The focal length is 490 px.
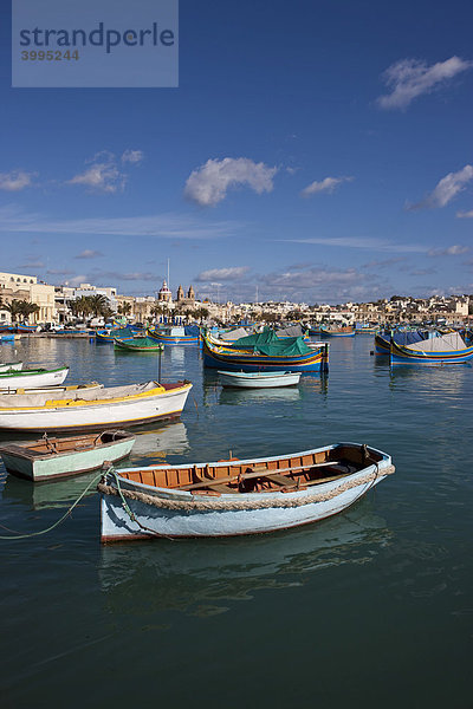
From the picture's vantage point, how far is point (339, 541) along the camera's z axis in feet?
34.7

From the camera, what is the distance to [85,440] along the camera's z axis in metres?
15.6

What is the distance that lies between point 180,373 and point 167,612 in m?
37.9

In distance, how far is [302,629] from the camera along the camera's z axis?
7.64 meters

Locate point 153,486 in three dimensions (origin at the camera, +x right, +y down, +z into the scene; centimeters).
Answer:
(-173, 274, 1011)

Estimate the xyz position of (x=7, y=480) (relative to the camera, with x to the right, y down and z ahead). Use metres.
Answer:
(-6.72, 3.70, 14.30)

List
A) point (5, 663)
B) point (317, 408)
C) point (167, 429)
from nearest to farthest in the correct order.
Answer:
point (5, 663), point (167, 429), point (317, 408)

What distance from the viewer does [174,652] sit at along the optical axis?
7.05 m

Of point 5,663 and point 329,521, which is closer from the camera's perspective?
point 5,663

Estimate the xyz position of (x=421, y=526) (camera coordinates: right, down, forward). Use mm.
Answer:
(4299, 3997, 11312)

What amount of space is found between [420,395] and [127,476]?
25.9 metres

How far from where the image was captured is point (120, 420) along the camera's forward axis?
20.6 metres

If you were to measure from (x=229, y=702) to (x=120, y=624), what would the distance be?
2.28m

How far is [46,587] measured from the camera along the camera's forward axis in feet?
28.3

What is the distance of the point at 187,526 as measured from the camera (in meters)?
10.0

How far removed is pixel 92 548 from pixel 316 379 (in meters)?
32.0

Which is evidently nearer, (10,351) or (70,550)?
(70,550)

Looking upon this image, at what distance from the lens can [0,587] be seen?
8.63 metres

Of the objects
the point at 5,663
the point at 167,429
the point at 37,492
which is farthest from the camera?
the point at 167,429

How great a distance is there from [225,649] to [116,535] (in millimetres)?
3715

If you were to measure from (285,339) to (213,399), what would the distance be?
1671cm

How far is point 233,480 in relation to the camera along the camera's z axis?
11398 mm

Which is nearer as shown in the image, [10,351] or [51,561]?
[51,561]
